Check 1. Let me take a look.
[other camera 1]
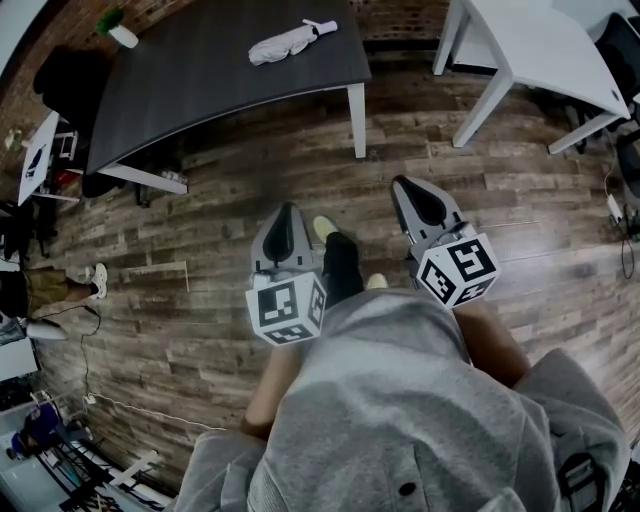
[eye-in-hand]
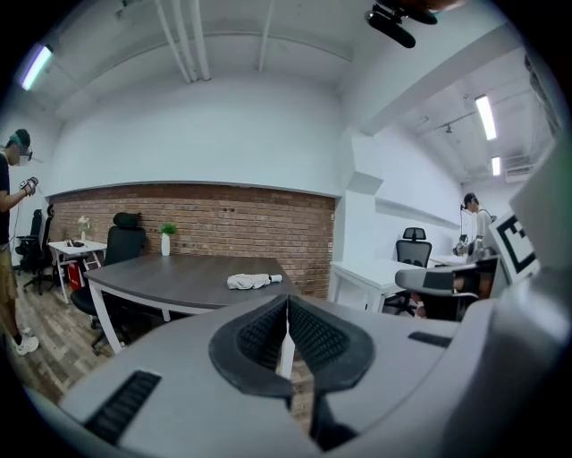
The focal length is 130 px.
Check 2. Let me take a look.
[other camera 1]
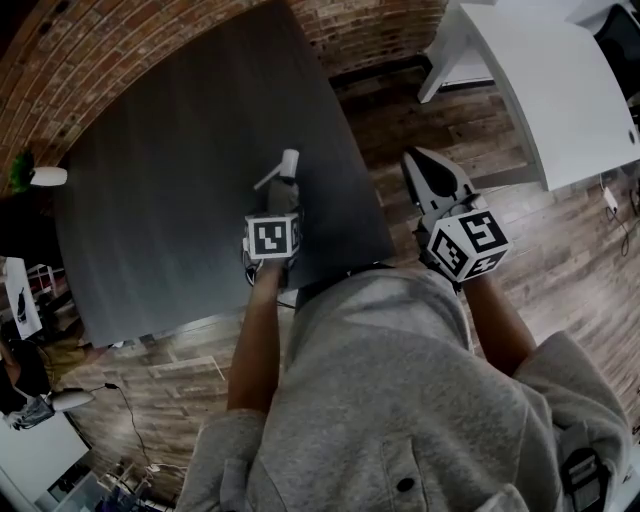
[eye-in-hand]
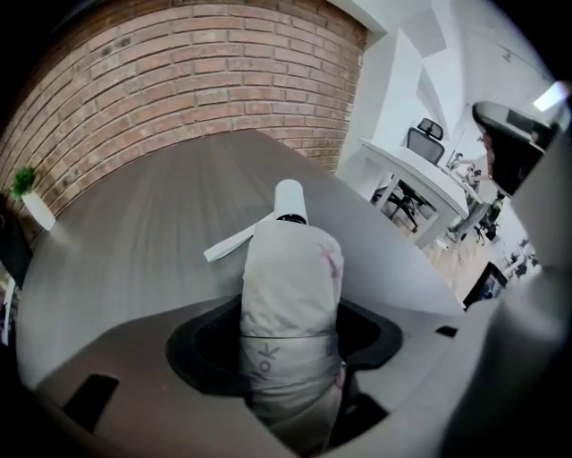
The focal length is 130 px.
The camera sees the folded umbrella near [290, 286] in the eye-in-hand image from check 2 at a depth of 0.07 m.
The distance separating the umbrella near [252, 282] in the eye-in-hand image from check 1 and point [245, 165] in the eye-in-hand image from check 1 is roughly 1.00 m.
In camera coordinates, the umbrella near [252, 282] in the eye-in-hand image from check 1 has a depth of 0.61 m.
